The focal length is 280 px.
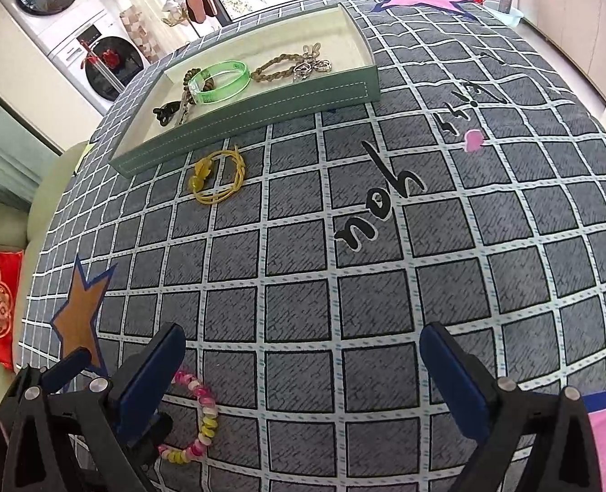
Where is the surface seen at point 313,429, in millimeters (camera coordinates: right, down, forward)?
(5, 95, 122)

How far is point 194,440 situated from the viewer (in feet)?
0.437

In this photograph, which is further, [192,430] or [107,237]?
[107,237]

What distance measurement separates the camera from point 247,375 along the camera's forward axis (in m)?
0.144

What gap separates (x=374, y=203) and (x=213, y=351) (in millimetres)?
134

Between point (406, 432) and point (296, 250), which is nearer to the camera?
point (406, 432)

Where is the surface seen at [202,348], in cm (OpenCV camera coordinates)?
(-6.3, 6.4, 15.8)

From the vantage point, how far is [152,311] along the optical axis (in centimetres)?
18.3

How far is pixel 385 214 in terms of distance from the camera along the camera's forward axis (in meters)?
0.159

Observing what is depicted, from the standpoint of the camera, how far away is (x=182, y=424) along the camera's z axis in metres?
0.140

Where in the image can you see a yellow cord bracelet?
[218, 175]

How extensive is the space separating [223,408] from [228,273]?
0.086m

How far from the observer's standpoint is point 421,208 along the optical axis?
0.153 m

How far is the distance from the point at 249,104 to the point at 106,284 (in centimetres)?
20.8

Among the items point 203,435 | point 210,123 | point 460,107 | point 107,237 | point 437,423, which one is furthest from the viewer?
point 107,237

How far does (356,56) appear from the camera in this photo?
0.786 feet

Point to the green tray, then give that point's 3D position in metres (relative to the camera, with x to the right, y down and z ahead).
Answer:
[264, 116], at (-0.033, -0.109, 0.216)

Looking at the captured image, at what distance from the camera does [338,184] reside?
0.178m

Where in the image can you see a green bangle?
(218, 81)

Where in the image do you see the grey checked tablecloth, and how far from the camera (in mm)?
(309, 254), 164 mm

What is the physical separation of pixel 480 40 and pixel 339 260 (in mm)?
314

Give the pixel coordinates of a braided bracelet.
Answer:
(275,69)
